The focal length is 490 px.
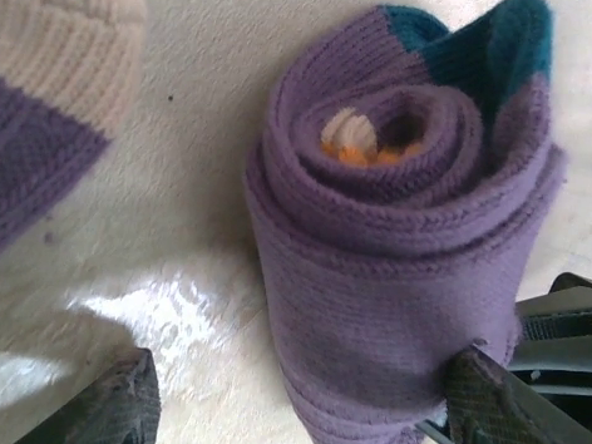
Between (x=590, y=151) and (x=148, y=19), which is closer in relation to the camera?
(x=148, y=19)

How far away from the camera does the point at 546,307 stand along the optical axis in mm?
148

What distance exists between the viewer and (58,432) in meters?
0.065

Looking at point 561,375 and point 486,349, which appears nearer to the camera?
point 486,349

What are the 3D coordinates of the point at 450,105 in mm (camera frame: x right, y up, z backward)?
(27, 20, -85)

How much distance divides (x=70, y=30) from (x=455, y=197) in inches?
2.28

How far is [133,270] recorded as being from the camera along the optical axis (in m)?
0.092

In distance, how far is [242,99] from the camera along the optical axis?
0.319 feet

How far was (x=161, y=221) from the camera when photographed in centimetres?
9.3

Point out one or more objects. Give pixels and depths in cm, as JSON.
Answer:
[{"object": "rolled sock", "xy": [385, 266], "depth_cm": 7.5}]

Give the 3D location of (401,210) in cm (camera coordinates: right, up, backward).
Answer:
(1.6, 0.2, -7.2)

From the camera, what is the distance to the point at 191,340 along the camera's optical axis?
107mm

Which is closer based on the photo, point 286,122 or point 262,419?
point 286,122

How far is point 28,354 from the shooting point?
8.3 cm

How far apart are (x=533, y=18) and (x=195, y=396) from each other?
0.102 metres

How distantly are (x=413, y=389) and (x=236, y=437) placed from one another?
0.179ft

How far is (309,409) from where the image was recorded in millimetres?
109
